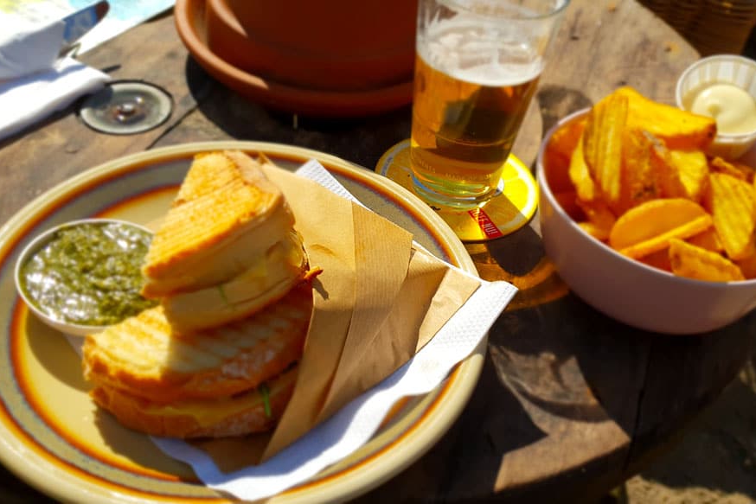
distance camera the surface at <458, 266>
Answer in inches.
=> 19.5 inches
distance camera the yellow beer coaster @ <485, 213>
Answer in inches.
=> 22.8 inches
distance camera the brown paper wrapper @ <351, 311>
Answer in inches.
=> 17.8 inches
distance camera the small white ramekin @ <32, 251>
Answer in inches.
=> 18.8 inches
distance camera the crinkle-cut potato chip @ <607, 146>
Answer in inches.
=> 19.8 inches
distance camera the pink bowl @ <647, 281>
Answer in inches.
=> 18.9 inches
